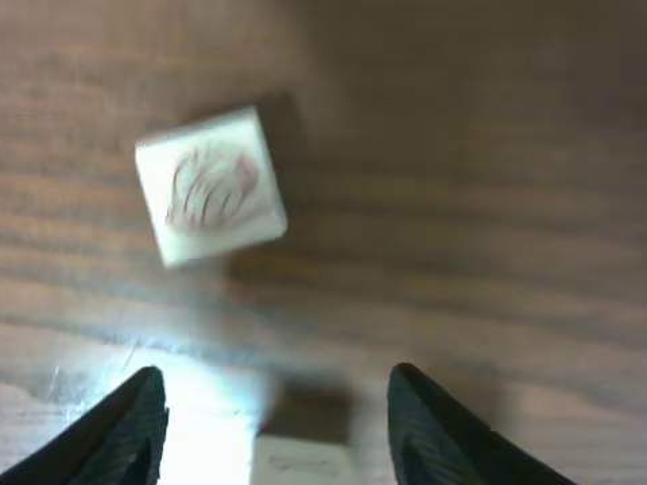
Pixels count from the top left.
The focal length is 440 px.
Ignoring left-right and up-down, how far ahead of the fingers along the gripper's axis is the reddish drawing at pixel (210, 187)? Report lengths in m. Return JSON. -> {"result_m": 0.028}
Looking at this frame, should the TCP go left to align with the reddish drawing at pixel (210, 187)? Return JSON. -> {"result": true}
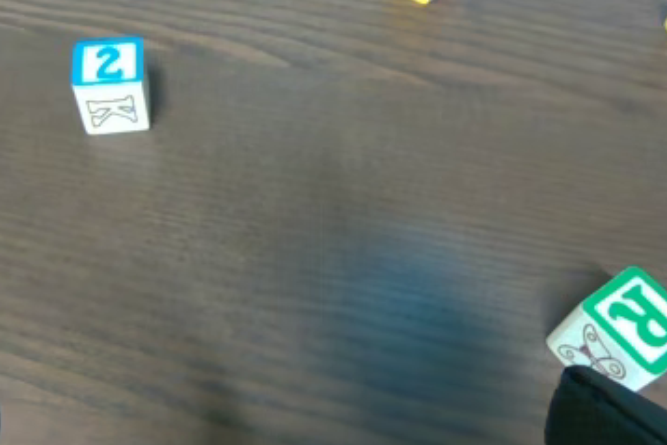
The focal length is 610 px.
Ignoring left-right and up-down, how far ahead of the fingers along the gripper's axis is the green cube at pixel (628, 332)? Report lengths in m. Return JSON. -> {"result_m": 0.080}
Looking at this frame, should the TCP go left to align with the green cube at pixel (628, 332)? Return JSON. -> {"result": false}
